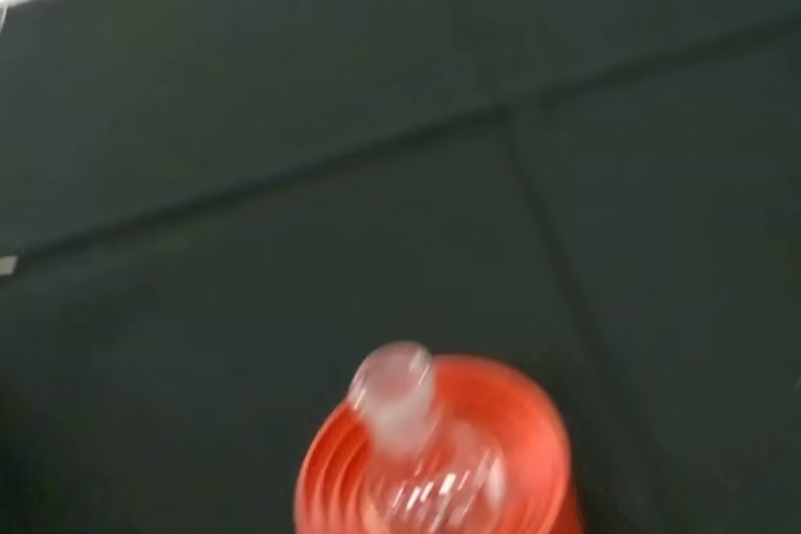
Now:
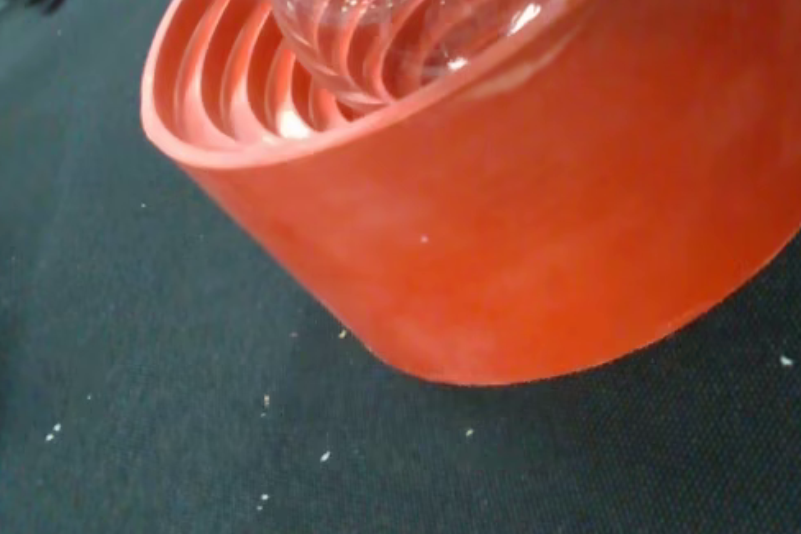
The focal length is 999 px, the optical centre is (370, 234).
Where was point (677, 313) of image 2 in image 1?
out of view
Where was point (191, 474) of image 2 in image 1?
out of view
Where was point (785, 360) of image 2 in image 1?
out of view
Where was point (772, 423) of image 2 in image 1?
out of view
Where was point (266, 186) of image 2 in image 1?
out of view
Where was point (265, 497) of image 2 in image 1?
out of view
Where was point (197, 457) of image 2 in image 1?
out of view
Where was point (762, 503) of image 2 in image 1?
out of view
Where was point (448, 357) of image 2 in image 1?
out of view
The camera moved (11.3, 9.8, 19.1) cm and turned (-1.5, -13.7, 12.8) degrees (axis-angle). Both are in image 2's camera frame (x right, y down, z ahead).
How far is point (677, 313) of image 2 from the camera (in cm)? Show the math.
Same point in image 1: out of view, so can't triangulate
Depth ≈ 12.8 cm
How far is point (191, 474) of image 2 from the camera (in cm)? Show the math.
Same point in image 1: out of view, so can't triangulate
Depth ≈ 16.9 cm
